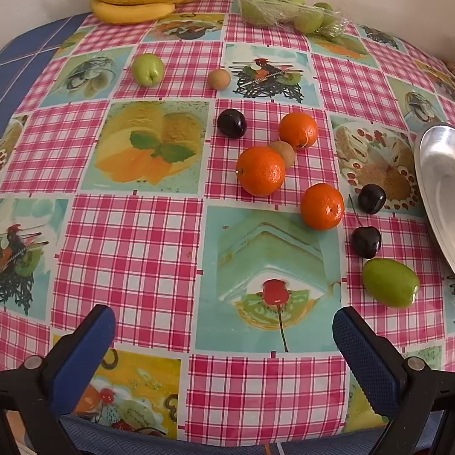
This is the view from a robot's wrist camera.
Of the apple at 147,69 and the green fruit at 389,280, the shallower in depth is the green fruit.
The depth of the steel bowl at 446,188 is 9.0 inches.
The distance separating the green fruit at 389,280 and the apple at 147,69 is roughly 11.9 inches.
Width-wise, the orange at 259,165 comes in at 1.5 inches.
